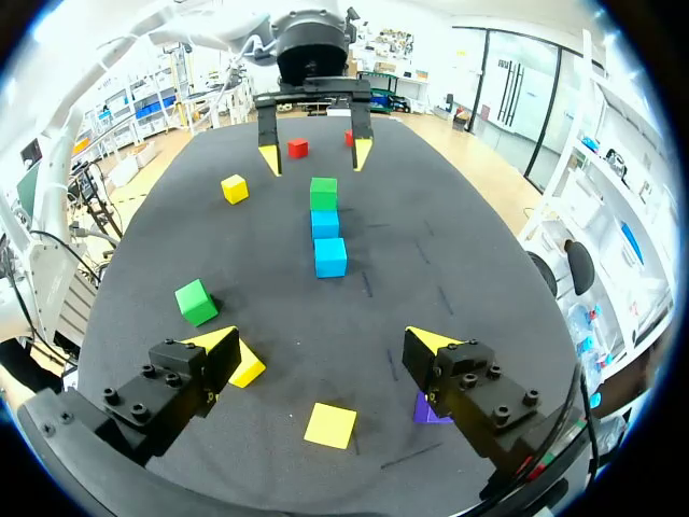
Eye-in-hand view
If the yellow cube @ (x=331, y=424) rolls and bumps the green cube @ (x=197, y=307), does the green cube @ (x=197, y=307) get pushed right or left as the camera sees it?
left

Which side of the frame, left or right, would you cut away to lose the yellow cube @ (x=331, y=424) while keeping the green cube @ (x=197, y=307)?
right

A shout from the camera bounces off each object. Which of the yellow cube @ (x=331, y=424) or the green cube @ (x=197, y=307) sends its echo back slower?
the green cube

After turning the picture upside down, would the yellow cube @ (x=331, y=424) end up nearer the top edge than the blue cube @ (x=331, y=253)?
yes

